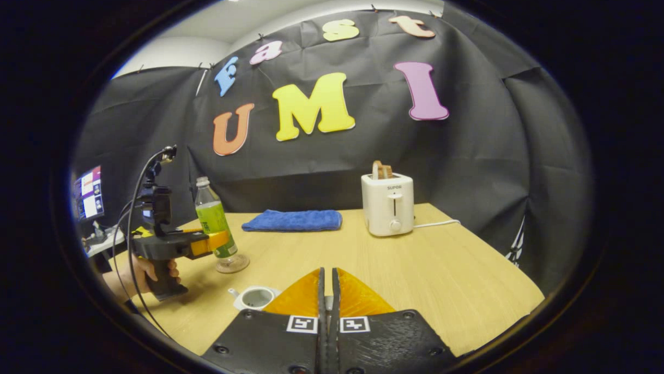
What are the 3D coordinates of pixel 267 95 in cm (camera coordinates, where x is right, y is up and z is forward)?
(-32.2, 52.7, 71.7)

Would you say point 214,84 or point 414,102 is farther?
point 214,84

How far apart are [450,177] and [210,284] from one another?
0.805m

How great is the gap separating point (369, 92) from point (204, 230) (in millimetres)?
726

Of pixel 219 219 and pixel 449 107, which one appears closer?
pixel 219 219

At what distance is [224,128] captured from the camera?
2.635 feet

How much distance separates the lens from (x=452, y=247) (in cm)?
29.9

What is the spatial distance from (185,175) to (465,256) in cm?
139.7

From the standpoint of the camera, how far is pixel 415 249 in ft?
1.099

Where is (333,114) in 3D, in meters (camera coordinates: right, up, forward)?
(0.008, 0.328, 0.638)

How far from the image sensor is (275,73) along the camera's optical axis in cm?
69.1

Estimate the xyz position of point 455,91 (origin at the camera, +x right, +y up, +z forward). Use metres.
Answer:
(0.479, 0.428, 0.444)

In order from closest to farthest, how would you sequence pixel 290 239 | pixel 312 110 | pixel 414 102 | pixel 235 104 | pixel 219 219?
pixel 219 219, pixel 290 239, pixel 414 102, pixel 312 110, pixel 235 104

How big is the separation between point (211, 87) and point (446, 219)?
1.620 m

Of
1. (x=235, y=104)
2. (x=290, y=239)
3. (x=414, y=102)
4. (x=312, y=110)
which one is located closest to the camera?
(x=290, y=239)

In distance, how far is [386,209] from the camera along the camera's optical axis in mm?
412

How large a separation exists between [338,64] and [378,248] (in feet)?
2.710

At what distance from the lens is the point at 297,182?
27.94 inches

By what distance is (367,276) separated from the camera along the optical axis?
0.885ft

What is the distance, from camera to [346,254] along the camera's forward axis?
36.3 cm

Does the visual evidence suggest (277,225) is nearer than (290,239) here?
No

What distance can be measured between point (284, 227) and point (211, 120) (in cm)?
94.5

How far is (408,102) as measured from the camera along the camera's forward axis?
0.523 metres
